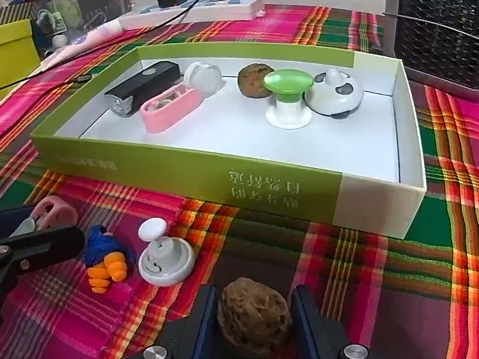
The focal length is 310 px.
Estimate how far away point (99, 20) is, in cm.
50.4
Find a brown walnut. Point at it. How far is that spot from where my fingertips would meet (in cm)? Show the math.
Where the fingertips would meet: at (254, 301), depth ~ 12.9 cm
Brown walnut: at (253, 322), depth ~ 10.6 cm
Ahead = object depth - fingertip depth = 10.6 - 12.9 = -2.3 cm
Right of the fingertips ~ 0.0 cm
Down from the fingertips ~ 0.1 cm
Straight-line distance = sqrt(ahead**2 + right**2 + down**2) = sqrt((-2.3)**2 + 0.0**2 + 0.1**2) = 2.3 cm
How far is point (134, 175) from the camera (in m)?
0.17
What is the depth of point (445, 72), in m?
0.21
